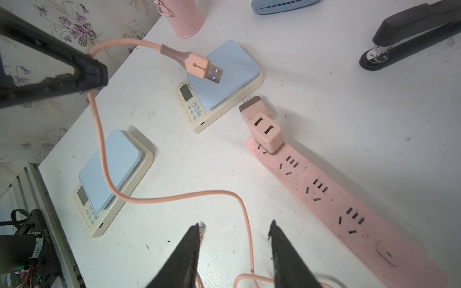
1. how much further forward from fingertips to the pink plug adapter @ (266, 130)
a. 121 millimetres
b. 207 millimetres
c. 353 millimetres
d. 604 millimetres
a. 121 millimetres
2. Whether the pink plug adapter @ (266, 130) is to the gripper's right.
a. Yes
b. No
a. Yes
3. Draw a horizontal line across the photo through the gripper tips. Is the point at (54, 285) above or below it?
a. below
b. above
a. below
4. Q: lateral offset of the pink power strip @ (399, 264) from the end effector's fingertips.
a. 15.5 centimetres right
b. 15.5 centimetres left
a. 15.5 centimetres right
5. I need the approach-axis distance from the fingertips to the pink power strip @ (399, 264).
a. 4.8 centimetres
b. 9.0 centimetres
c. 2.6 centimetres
c. 2.6 centimetres
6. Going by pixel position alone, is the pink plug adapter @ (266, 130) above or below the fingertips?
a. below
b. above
b. above
